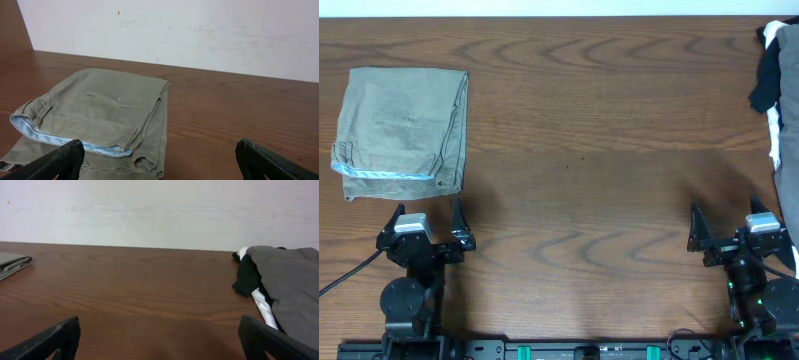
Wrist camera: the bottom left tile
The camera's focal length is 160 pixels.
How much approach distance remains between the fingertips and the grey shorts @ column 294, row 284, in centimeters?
Roughly 22.1 cm.

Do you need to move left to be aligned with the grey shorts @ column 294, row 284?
Nope.

